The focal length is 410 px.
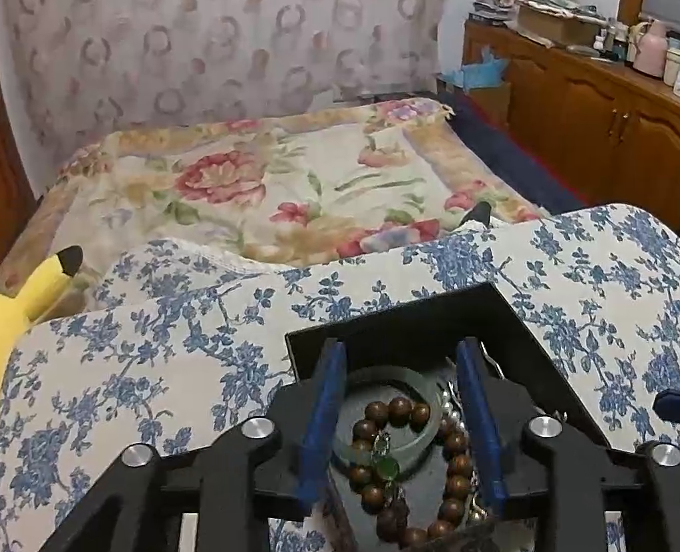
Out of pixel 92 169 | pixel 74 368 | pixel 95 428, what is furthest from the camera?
pixel 92 169

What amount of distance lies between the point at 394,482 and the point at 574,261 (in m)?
0.261

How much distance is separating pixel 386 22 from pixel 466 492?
6.953ft

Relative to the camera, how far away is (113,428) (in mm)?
238

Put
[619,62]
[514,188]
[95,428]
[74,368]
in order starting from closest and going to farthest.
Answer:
[95,428] < [74,368] < [514,188] < [619,62]

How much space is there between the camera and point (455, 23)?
189.2 cm

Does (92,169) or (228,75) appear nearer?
(92,169)

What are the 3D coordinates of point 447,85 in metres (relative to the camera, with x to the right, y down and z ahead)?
(0.499, -0.918, 1.774)

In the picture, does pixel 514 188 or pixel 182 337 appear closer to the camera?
pixel 182 337

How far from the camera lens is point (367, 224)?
856 mm

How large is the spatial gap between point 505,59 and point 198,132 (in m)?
1.454

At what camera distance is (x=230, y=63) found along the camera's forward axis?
1757 mm

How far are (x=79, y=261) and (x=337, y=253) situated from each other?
476mm

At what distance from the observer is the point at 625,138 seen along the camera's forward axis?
45.41 inches

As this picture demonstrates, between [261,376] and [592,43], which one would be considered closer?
[261,376]

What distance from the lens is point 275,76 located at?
6.119 feet

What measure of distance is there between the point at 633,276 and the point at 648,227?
102 mm

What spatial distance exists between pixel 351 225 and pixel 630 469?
80.4 centimetres

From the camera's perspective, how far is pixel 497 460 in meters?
0.069

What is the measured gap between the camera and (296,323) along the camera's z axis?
302mm

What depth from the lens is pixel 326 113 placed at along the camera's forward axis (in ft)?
4.387

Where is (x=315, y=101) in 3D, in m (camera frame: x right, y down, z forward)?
(-0.147, -0.900, 2.008)

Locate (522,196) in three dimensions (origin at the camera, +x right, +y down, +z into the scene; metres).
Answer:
(0.445, -0.193, 0.923)
